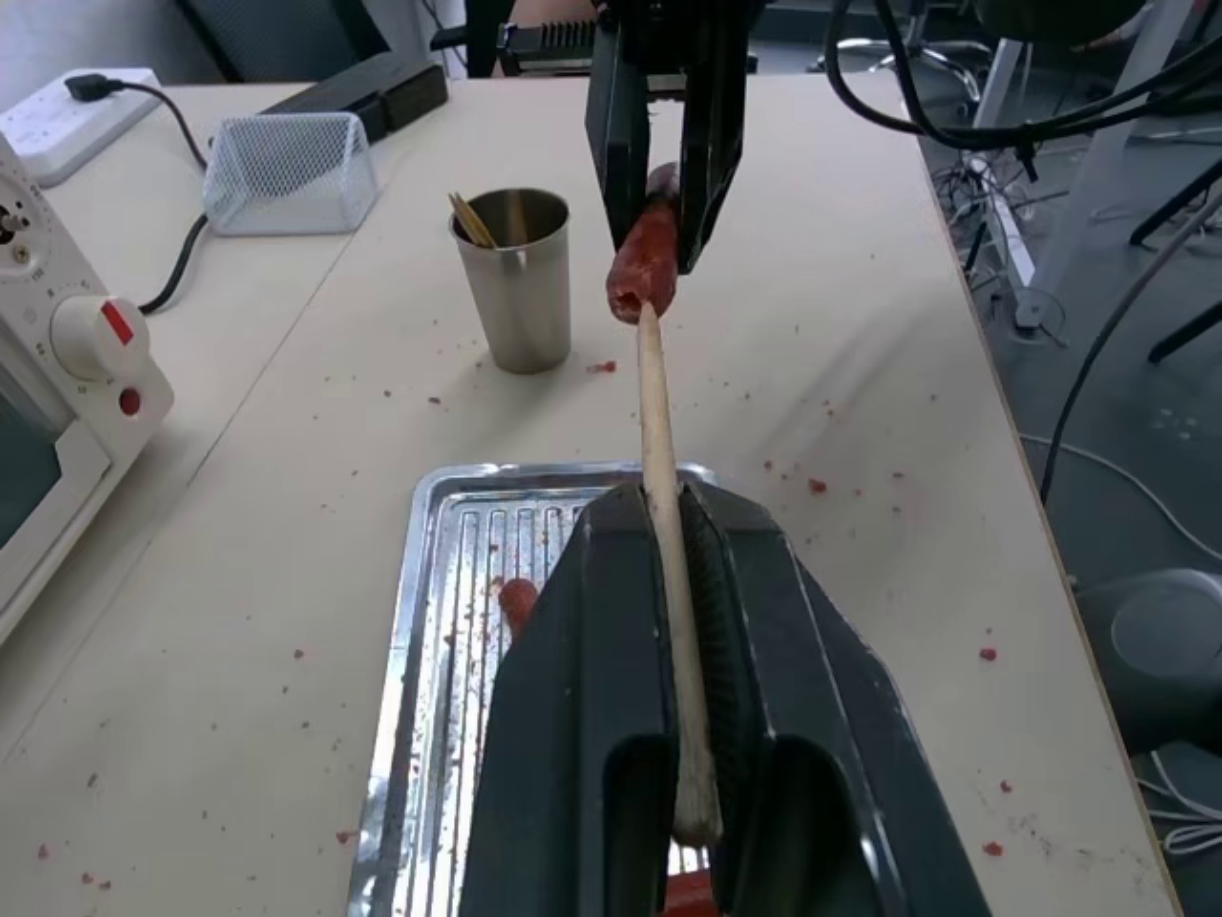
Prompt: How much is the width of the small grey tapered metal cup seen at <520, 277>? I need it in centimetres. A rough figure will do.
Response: 5 centimetres

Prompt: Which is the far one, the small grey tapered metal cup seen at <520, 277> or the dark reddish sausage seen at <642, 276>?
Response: the small grey tapered metal cup

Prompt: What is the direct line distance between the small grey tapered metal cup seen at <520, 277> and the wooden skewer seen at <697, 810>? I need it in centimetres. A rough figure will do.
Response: 33 centimetres

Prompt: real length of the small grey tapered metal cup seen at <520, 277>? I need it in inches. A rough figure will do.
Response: 4 inches

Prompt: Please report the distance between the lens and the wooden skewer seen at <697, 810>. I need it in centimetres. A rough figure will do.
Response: 7 centimetres

